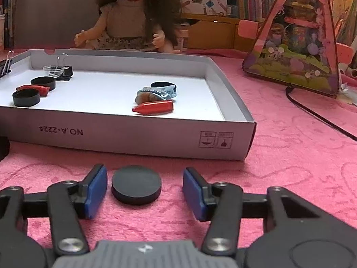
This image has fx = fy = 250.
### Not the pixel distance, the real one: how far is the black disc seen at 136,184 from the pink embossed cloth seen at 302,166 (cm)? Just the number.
14.8

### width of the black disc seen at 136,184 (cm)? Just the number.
3.1

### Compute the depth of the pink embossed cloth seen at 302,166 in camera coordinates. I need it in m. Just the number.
0.188

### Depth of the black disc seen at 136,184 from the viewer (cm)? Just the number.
15.0

